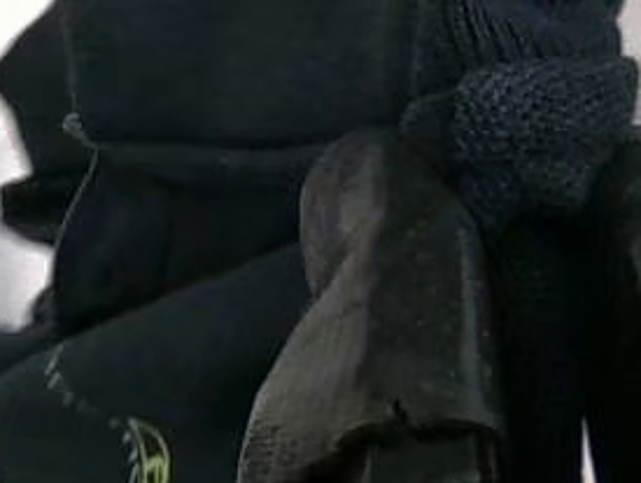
camera range to point [325, 19]	13cm
closer one (point [259, 66], point [439, 148])	point [439, 148]
depth order point [465, 278] vs point [136, 131] - farther	point [136, 131]
point [474, 339] distance to camera	6cm
Euclidean distance point [465, 278] to point [259, 66]	8cm
point [537, 215] camera range	8cm
